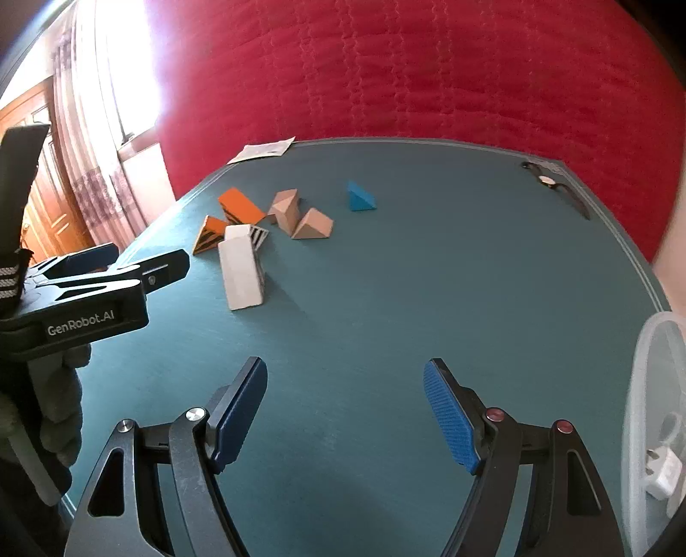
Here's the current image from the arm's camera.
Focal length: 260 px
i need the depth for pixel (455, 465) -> 10.5 cm.
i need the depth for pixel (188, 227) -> 32.6 cm.
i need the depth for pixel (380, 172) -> 36.0 cm.
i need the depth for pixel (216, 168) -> 68.8 cm.
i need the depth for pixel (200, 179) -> 73.6 cm.
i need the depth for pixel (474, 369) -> 14.2 cm.
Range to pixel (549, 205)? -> 26.5 cm.
